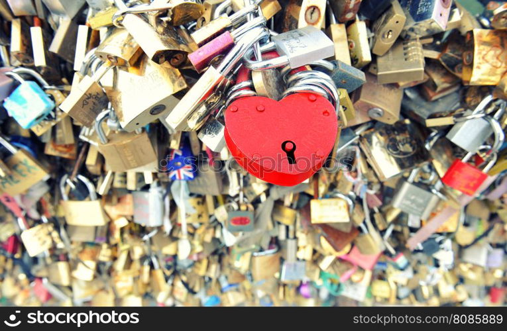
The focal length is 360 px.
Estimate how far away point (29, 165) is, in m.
0.359
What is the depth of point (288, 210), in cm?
43.3
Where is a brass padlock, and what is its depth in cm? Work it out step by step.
Position in the image: (144, 86)
Opposite edges: (115, 112), (179, 71)
Apparent size = sqrt((179 - 115)^2 + (112 - 71)^2) = 76 px
True size ≈ 5.3 cm
Depth = focal length * true size / apparent size = 360 * 5.3 / 76 = 25.1 cm
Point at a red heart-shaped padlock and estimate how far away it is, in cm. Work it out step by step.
Position in the image: (281, 136)
Opposite edges: (225, 136), (335, 135)
Apparent size = sqrt((335 - 225)^2 + (136 - 135)^2) = 110 px
True size ≈ 6.6 cm
Depth = focal length * true size / apparent size = 360 * 6.6 / 110 = 21.6 cm
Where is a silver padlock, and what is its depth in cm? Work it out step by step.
Position in the image: (212, 83)
Opposite edges: (171, 128), (260, 27)
Apparent size = sqrt((260 - 171)^2 + (128 - 27)^2) = 135 px
True size ≈ 8.3 cm
Depth = focal length * true size / apparent size = 360 * 8.3 / 135 = 22.1 cm
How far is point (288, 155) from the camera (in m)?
0.213
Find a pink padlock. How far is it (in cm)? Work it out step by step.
Position in the image: (220, 45)
Opposite edges: (192, 64), (263, 16)
Apparent size = sqrt((263 - 192)^2 + (64 - 16)^2) = 86 px
True size ≈ 5.3 cm
Depth = focal length * true size / apparent size = 360 * 5.3 / 86 = 22.2 cm
